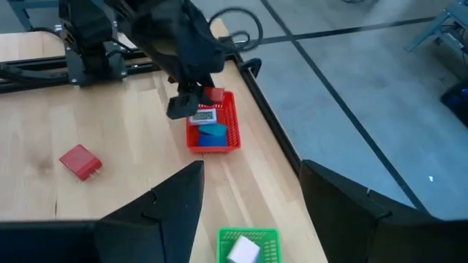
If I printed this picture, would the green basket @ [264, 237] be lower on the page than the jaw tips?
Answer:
Yes.
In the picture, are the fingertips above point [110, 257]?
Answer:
Yes.
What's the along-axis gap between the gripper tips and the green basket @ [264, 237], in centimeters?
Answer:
24.0 cm ahead.
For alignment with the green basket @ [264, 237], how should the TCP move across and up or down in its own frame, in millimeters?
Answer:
You'd move 46 mm to the right and 279 mm down.
